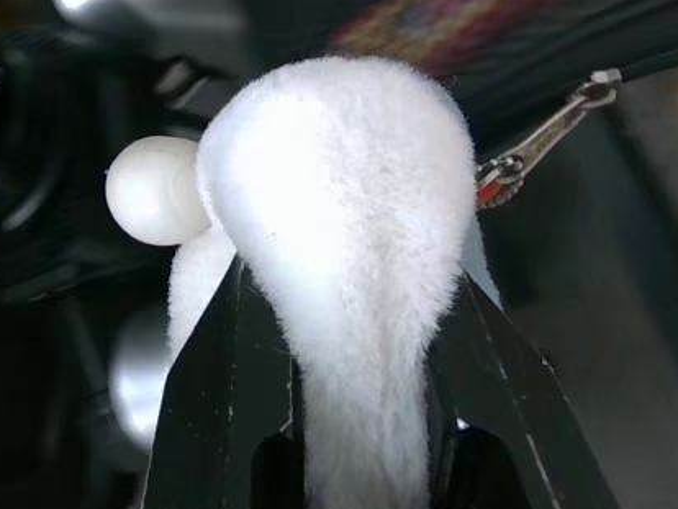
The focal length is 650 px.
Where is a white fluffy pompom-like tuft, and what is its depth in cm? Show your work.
Pixel: (338, 197)
Opposite edges: (251, 81), (426, 487)
Apparent span = √((426 - 251)² + (487 - 81)²) = 442 px
Physical span ≈ 4.9 cm
Depth = focal length · physical span / apparent span = 650 · 4.9 / 442 = 7.2 cm
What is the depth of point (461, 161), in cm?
7.5
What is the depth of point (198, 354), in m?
0.07
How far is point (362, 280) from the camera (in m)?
0.07
